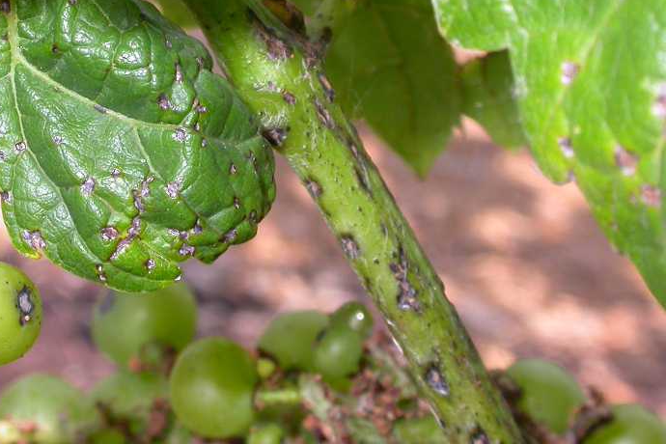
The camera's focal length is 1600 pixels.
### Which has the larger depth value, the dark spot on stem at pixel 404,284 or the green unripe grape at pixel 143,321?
the green unripe grape

